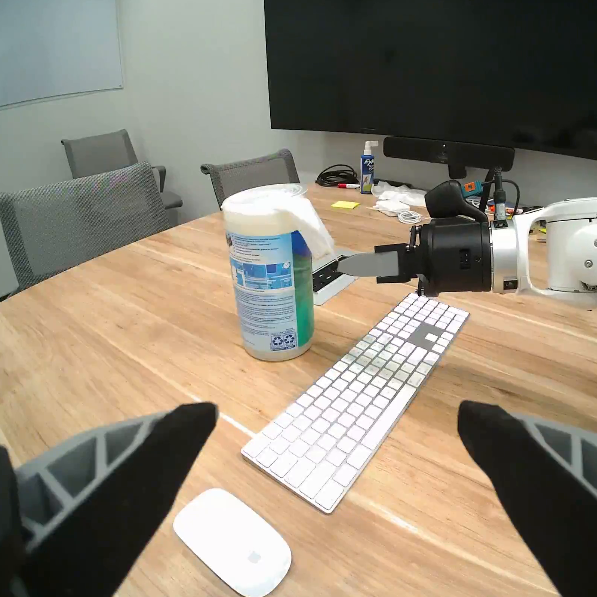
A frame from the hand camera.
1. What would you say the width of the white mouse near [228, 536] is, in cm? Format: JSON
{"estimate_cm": 5.7}
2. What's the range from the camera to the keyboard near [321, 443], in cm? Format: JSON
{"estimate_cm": 37.8}
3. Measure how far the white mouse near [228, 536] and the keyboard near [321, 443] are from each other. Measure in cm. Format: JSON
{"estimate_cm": 12.9}
